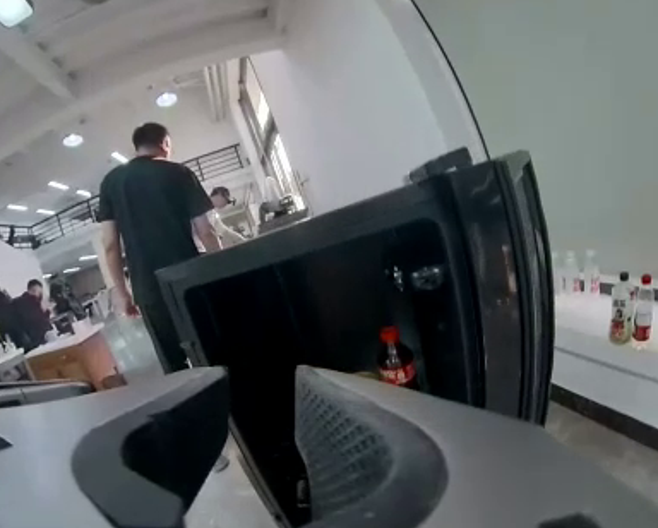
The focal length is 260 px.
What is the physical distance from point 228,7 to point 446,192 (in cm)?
277.4

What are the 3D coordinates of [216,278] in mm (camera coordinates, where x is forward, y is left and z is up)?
(320, 146, -22)

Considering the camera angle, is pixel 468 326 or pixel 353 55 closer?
pixel 468 326

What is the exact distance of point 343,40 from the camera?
142.9 cm

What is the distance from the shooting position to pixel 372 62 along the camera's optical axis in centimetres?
134.5

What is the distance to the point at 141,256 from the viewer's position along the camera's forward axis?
3.089 feet

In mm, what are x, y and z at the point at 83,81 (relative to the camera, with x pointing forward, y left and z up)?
(1291, 2099, 1644)

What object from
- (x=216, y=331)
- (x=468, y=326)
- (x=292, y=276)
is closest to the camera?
(x=468, y=326)

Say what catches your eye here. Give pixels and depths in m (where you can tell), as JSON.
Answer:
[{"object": "door", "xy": [496, 278], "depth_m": 0.233}, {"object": "red-capped bottle", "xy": [394, 355], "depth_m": 0.471}, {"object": "fridge", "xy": [307, 297]}]

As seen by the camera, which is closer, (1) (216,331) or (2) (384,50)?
(1) (216,331)

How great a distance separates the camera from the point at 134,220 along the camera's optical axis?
91.1 centimetres

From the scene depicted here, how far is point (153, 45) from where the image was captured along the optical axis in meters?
1.510

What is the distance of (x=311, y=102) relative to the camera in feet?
7.205

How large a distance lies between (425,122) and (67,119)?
2.914 meters

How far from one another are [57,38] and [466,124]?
9.535 ft

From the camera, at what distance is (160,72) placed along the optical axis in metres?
1.616

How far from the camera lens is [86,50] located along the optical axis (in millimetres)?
1103

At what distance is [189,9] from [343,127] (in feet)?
5.669
